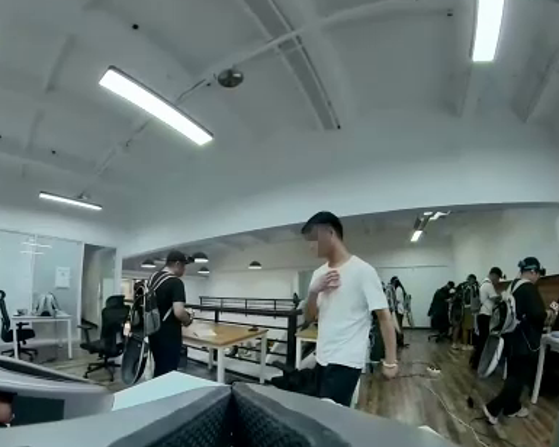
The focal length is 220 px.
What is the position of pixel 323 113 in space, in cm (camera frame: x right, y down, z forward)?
(56.9, -138.8, 278.7)

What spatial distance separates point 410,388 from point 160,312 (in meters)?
3.052

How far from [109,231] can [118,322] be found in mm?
3412

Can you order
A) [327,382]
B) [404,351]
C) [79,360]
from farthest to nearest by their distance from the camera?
[404,351] → [79,360] → [327,382]

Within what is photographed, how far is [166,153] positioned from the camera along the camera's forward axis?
3.464 m

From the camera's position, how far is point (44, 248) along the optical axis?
294.6cm

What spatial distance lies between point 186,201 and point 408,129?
143.16 inches

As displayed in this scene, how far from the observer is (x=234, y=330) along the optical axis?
94.34 inches

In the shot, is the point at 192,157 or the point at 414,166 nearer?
the point at 414,166

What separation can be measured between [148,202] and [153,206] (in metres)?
0.243

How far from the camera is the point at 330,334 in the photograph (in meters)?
1.113

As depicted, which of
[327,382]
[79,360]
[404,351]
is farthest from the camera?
[404,351]

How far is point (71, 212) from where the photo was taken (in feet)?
12.080

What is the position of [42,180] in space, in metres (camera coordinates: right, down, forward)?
(-4.734, -1.234, 3.042)

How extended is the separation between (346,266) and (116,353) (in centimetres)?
294.6

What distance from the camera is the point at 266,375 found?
2376 millimetres

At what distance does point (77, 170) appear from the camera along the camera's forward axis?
325.3cm

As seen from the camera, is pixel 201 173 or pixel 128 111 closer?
pixel 128 111

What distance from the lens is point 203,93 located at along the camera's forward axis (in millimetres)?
2512

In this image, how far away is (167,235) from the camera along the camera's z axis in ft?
13.171

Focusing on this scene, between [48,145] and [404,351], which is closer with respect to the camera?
[48,145]

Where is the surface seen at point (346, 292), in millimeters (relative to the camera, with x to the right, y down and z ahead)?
(368, 356, 1139)

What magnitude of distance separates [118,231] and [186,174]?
2.646 m
